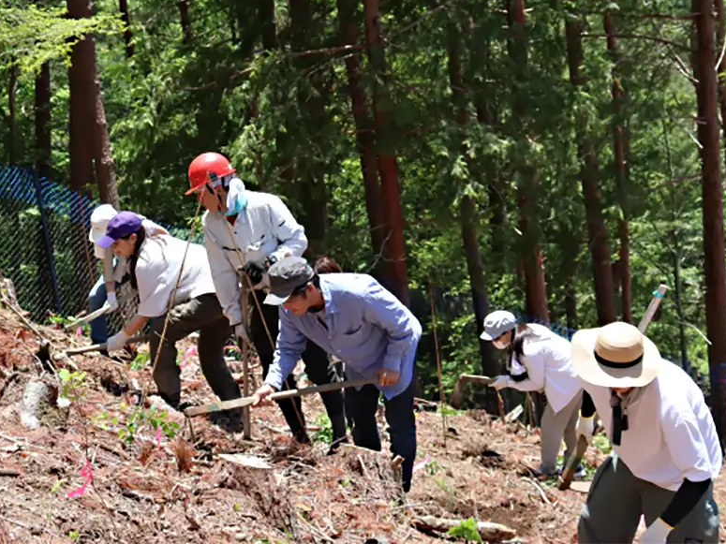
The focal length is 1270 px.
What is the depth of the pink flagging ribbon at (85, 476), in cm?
645.3
